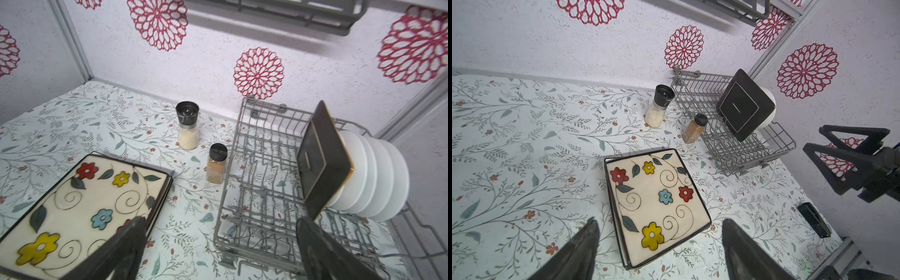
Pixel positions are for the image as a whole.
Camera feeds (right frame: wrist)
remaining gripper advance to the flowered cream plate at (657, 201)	21 centimeters
